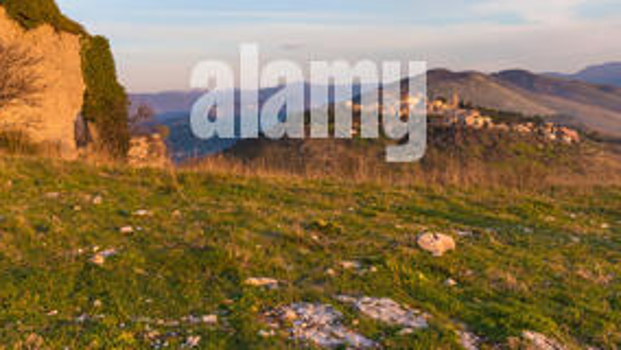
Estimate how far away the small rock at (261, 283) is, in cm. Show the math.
Edge pixels: (244, 280), (279, 283)
True size ~ 36.1 cm
Size in the image = sqrt((279 - 244)**2 + (283 - 280)**2) = 35 px
Focal length ~ 420 px
Distance = focal length * true size / size in the image = 420 * 36.1 / 35 = 433.2 cm
